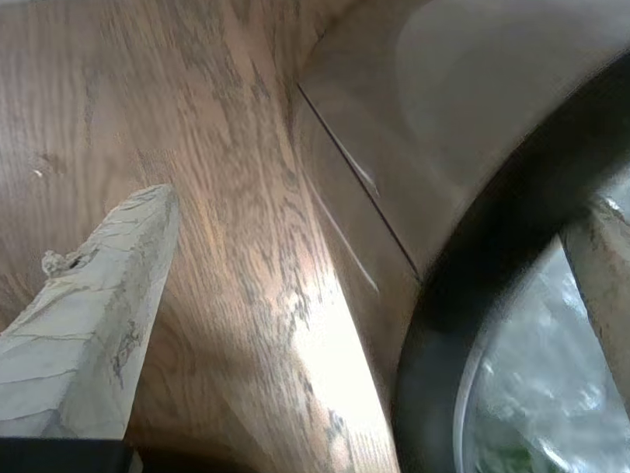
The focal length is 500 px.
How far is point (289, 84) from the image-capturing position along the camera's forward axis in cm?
41.8

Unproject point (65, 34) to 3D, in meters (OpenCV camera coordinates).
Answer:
(-0.193, -0.156, 0.386)

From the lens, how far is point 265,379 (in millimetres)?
529

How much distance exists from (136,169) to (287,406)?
0.29 metres

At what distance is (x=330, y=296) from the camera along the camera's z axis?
1.639 feet

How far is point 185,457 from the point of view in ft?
1.80

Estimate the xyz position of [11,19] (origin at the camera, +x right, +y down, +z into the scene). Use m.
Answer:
(-0.230, -0.164, 0.379)

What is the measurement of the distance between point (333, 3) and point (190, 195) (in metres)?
0.20

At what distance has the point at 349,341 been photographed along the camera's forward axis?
1.710 feet

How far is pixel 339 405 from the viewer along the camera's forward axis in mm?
551

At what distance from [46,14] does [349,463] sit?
537 millimetres

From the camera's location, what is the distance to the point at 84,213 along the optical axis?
1.449 ft

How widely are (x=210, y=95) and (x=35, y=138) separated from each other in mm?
148

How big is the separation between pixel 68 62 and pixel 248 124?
5.80 inches

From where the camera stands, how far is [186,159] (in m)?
0.43

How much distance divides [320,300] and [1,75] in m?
0.33

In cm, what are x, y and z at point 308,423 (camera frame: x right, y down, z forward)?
(-0.8, 20.8, 55.6)

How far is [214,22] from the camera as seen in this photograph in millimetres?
393

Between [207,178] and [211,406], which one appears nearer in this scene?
[207,178]

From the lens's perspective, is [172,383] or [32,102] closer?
[32,102]
